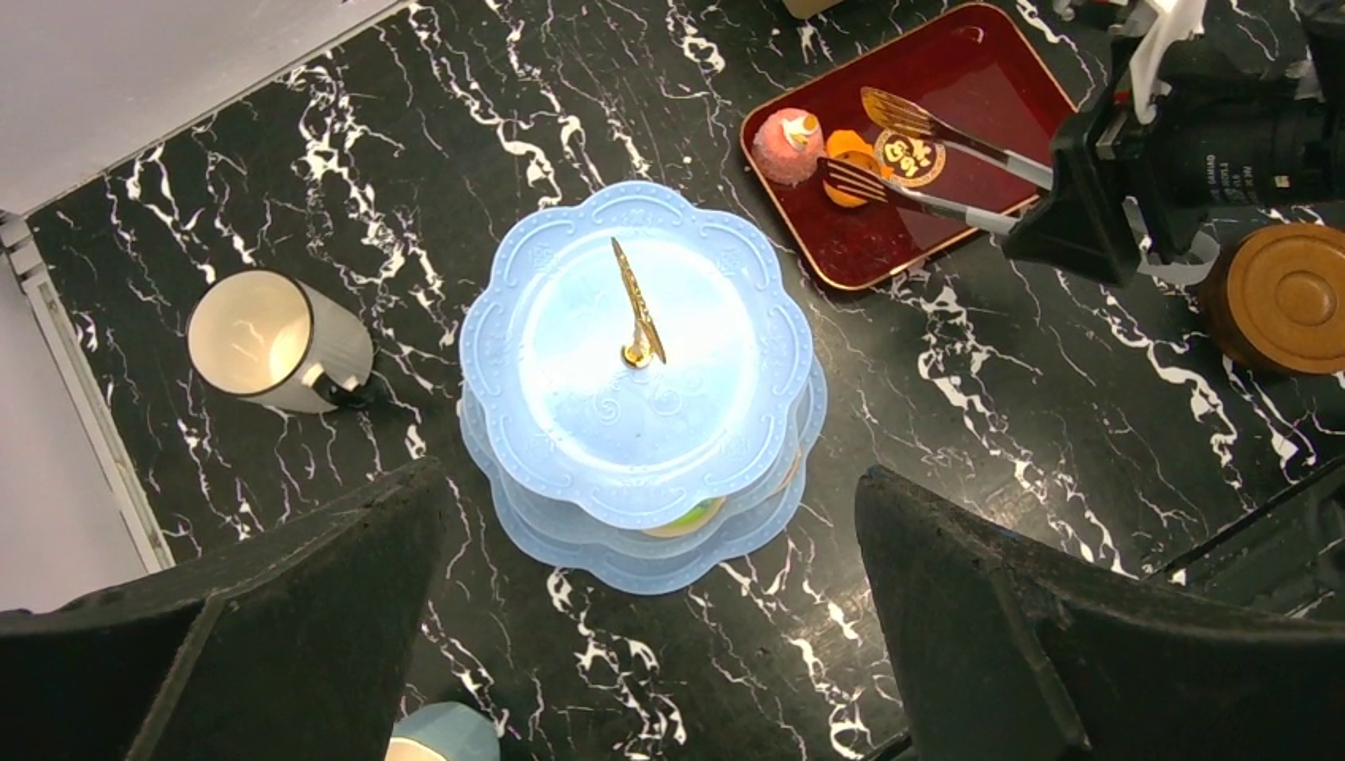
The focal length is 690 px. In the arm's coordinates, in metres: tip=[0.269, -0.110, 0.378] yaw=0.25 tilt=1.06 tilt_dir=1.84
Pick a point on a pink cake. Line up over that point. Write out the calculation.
Pink cake: at (787, 143)
Where the gripper would land: (664, 492)
Error right in the picture ≈ 0.087 m
Error up in the picture ≈ 0.267 m
Picture right, in the arm's axes = (cos(yaw), sin(yaw)) = (cos(0.25), sin(0.25)) = (0.969, 0.247)
Picture up, in the arm's axes = (-sin(yaw), cos(yaw)) = (-0.247, 0.969)
Move = error right × picture right + error up × picture up = 0.087 × (0.969, 0.247) + 0.267 × (-0.247, 0.969) = (0.018, 0.280) m
Target = tip + move = (0.269, -0.110) + (0.018, 0.280) = (0.287, 0.170) m
Distance to move = √(0.018² + 0.280²) = 0.281 m
Lined up already (within 0.02 m)? 0.281 ≥ 0.02, so no
